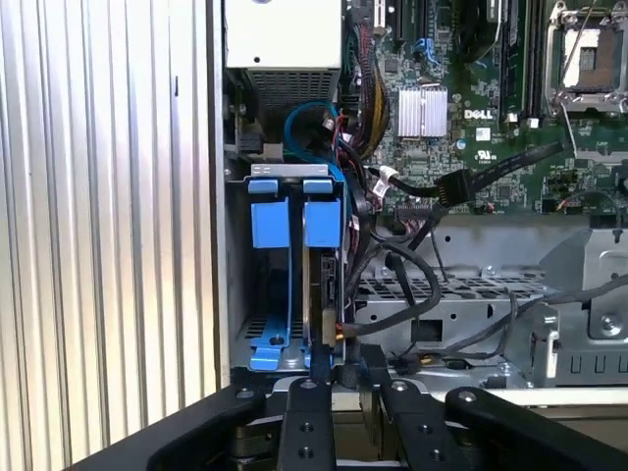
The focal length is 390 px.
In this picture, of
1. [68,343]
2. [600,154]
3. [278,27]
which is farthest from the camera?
[68,343]

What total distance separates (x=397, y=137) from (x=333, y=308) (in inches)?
7.58

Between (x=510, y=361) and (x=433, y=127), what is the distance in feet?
0.67

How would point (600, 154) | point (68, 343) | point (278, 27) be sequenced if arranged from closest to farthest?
point (278, 27)
point (600, 154)
point (68, 343)

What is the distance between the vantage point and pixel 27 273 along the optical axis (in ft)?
1.22

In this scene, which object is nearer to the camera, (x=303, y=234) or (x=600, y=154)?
(x=303, y=234)

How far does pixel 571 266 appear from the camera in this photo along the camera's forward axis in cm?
30.3

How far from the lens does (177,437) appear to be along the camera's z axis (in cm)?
9.0

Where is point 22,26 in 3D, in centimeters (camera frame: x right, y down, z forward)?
(-27.0, -19.7, 35.4)

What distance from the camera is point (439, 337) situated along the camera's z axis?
0.29 metres

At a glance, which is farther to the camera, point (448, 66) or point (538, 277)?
point (538, 277)

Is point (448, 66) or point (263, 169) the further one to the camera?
point (448, 66)

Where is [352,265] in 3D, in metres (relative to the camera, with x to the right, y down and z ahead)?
(0.027, 0.018, 0.277)

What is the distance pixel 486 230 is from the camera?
37.8 cm

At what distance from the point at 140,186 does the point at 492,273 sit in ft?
1.16

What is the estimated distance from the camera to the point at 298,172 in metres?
0.22

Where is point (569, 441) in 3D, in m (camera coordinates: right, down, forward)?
(0.058, 0.046, 0.088)

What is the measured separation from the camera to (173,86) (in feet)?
1.20

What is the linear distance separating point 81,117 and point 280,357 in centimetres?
29.9

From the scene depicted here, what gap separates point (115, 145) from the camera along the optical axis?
0.37 meters

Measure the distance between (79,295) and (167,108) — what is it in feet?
0.66

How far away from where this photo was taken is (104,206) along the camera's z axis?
370mm

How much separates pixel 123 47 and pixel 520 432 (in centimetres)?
41.8
